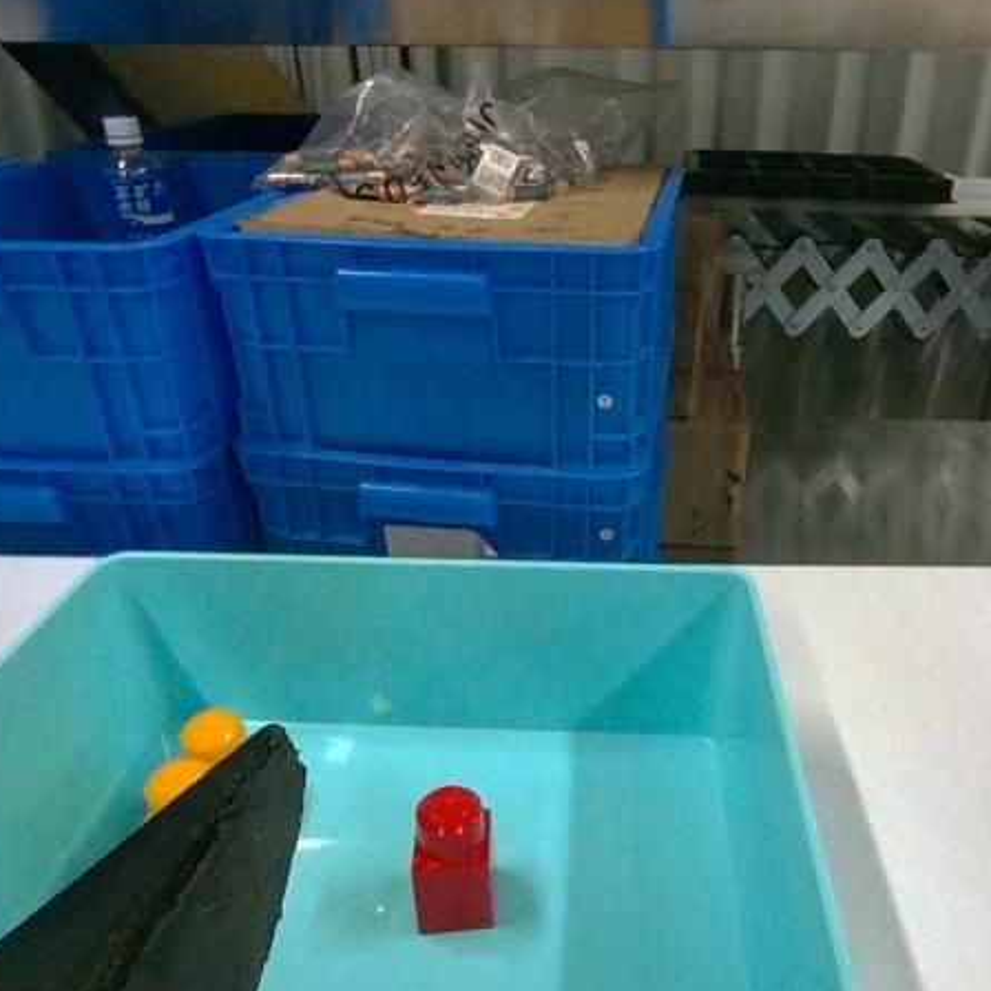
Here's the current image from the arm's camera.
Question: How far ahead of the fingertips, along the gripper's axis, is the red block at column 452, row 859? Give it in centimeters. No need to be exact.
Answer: 16

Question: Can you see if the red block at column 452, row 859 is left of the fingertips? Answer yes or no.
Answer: yes

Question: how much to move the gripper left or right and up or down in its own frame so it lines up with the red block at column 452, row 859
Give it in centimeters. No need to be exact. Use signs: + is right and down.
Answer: (-6, 21)

